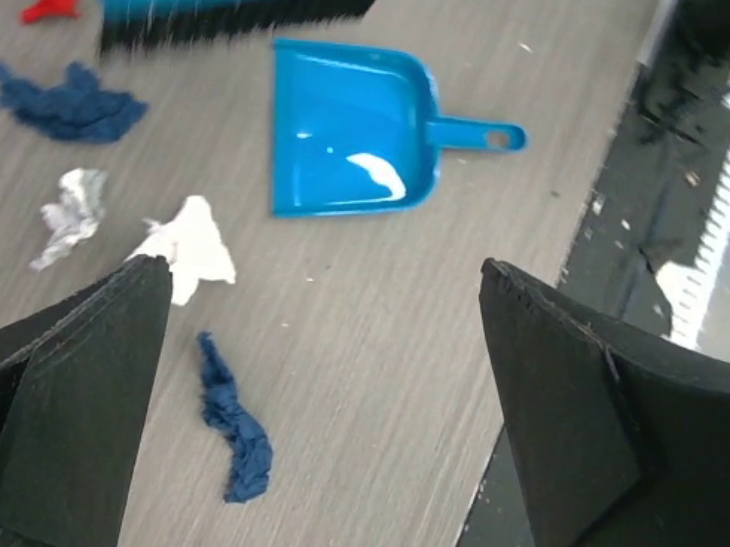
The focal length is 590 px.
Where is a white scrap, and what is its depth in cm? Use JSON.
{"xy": [73, 217], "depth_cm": 35.6}
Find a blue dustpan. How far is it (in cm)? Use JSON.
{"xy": [360, 128], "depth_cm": 42.1}
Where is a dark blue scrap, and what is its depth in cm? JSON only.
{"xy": [252, 461], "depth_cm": 36.7}
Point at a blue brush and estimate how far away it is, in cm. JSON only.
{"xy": [179, 2], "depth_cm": 14.4}
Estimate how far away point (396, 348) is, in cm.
40.8
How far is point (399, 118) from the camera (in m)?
0.428
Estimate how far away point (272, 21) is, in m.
0.176
